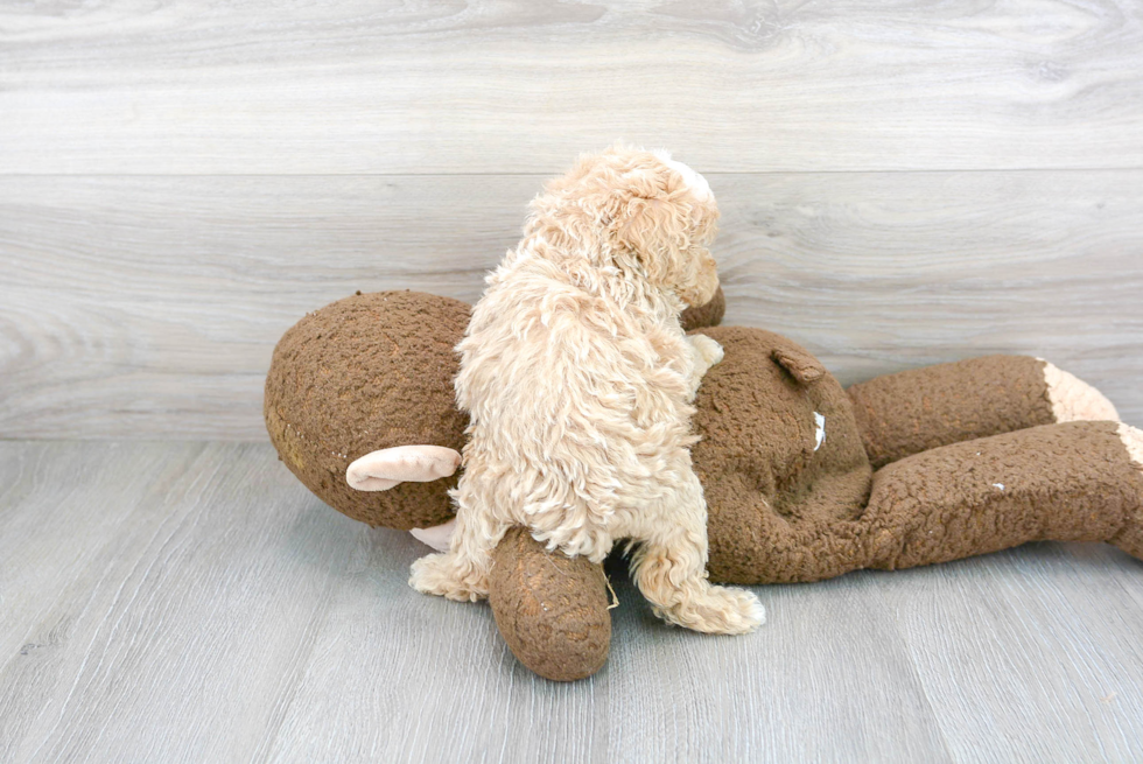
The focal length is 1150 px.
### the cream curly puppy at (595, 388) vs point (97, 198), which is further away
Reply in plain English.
The more distant is point (97, 198).

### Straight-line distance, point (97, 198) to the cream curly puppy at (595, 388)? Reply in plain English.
Looks like 51.9 cm.

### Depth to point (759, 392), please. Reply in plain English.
Point (759, 392) sits about 84.6 cm away.

